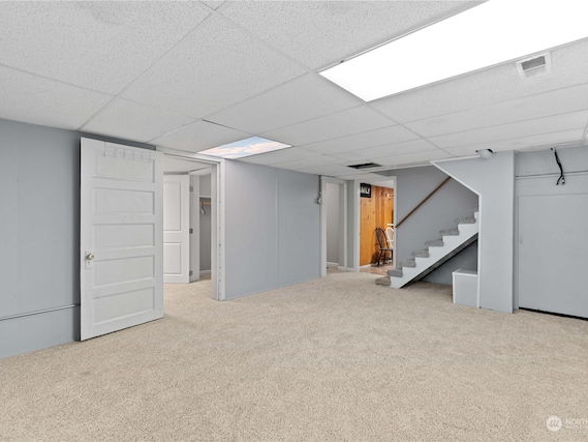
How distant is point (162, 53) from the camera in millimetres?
1734

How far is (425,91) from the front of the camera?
2.30 metres

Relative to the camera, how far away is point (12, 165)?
2.88m

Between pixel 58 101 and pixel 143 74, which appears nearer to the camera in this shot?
pixel 143 74

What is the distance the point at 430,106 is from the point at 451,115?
1.26 ft

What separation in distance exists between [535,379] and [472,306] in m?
2.23

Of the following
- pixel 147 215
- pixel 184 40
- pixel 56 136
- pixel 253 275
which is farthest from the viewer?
pixel 253 275

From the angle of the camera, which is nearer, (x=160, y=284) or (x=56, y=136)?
(x=56, y=136)

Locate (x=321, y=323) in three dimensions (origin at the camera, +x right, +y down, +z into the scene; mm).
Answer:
(347, 1281, 3810)

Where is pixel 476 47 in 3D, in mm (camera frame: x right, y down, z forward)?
(1046, -993, 1747)

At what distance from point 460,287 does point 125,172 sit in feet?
16.3

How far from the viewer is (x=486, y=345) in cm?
317

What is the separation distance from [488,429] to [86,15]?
10.4 ft

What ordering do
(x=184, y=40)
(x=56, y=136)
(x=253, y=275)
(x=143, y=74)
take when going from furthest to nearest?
(x=253, y=275)
(x=56, y=136)
(x=143, y=74)
(x=184, y=40)

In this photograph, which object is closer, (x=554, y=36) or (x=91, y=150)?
(x=554, y=36)

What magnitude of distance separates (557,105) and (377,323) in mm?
2828

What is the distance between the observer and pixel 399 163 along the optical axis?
5.25 m

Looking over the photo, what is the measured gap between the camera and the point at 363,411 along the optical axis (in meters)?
2.06

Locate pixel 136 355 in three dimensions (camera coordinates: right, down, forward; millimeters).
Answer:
(-1496, 1279, 2888)

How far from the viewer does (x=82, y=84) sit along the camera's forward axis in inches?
83.6

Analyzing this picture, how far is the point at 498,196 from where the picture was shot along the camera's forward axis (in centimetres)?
445

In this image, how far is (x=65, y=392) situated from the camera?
89.7 inches

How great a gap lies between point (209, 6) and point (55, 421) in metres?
2.61
